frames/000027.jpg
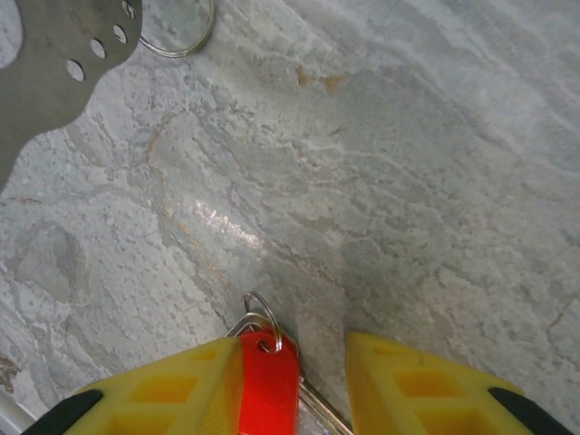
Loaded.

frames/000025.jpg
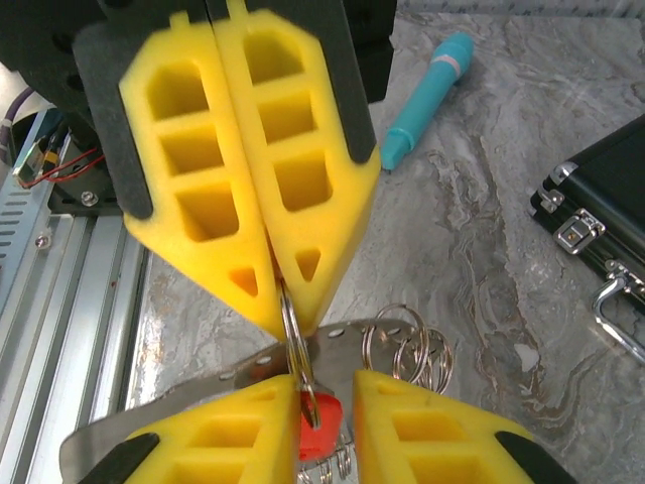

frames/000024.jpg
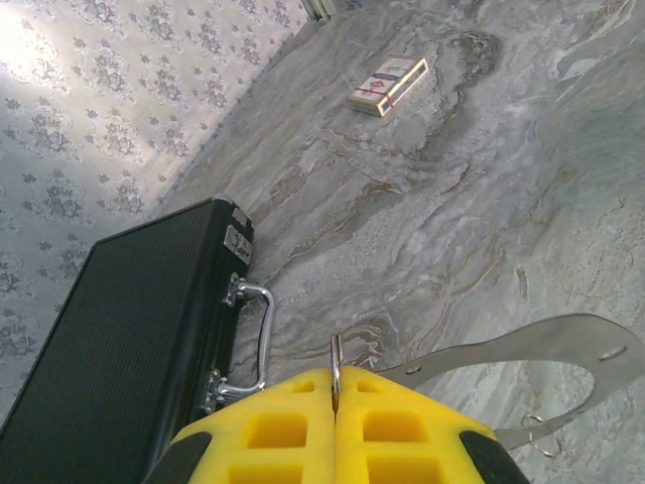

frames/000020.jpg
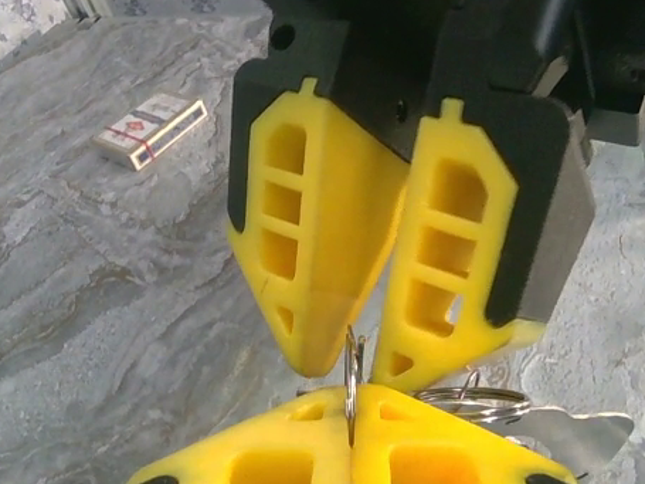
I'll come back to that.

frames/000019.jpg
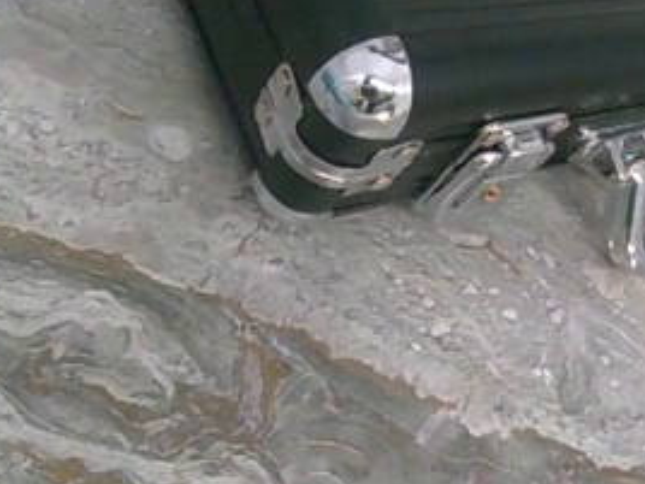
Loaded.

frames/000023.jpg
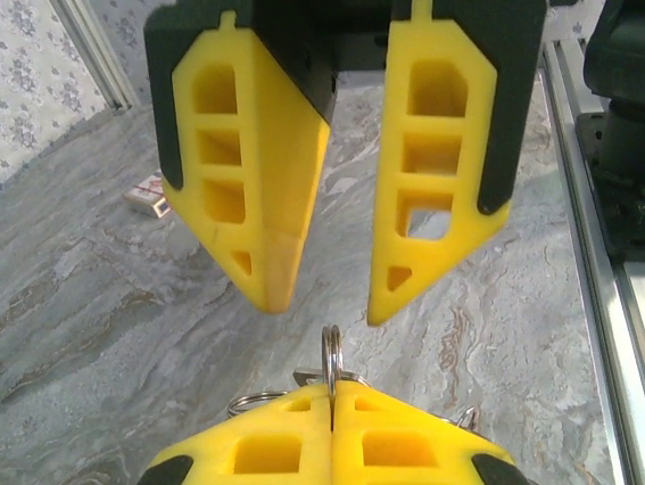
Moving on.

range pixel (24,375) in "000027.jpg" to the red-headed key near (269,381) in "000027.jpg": 11.5cm
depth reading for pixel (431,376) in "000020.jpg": 10.8cm
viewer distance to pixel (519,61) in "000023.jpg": 7.7cm
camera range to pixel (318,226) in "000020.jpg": 11.7cm
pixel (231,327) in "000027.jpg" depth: 10.6cm
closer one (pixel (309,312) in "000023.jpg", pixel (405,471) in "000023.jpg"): pixel (405,471) in "000023.jpg"
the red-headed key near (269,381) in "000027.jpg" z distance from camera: 9.4cm
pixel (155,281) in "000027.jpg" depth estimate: 11.2cm
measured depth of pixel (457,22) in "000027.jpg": 7.5cm
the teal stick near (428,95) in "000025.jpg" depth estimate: 42.8cm
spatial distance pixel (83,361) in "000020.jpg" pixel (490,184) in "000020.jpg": 32.6cm
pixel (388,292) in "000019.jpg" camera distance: 24.3cm
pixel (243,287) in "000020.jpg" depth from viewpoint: 37.0cm
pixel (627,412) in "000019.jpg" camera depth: 25.3cm
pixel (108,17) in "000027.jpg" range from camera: 10.1cm
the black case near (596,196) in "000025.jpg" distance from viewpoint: 31.6cm
